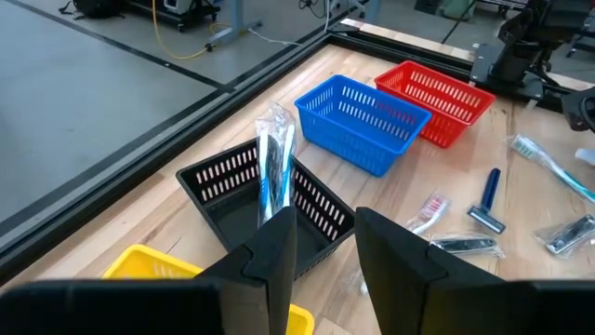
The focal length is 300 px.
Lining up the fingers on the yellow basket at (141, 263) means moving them 13.6 centimeters left and 9.5 centimeters down.
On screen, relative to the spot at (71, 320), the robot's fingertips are higher.
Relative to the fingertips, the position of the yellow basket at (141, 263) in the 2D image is lower.
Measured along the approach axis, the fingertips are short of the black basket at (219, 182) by 21.0 centimeters.
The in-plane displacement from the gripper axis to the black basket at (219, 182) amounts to 9.9 centimeters left and 7.1 centimeters down.
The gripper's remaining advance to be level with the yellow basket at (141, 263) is 10.0 centimeters.
